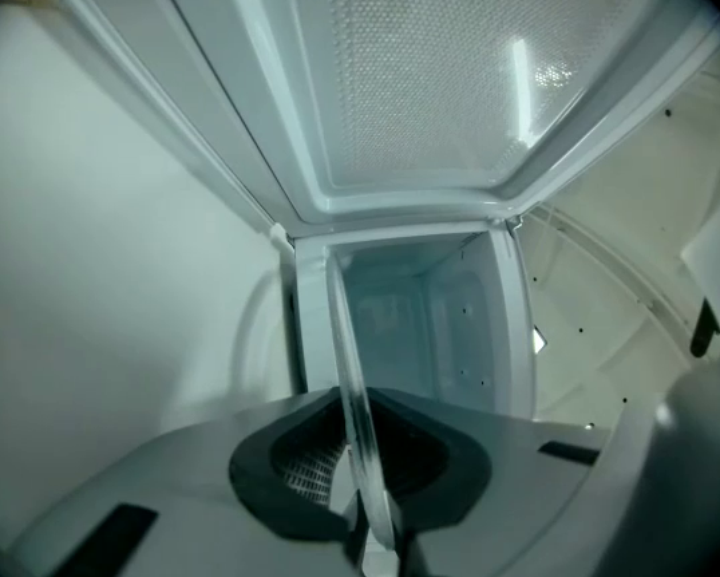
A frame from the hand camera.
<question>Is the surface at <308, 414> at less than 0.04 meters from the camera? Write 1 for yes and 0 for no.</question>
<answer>0</answer>
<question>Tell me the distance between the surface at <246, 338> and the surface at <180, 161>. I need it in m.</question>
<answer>0.110 meters</answer>
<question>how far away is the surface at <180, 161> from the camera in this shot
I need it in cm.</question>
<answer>6.6 centimeters</answer>
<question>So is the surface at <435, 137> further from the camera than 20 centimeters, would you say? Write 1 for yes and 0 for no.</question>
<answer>0</answer>
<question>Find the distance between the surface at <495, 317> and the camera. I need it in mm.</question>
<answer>194 millimeters</answer>
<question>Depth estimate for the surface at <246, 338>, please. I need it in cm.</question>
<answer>12.1 centimeters</answer>
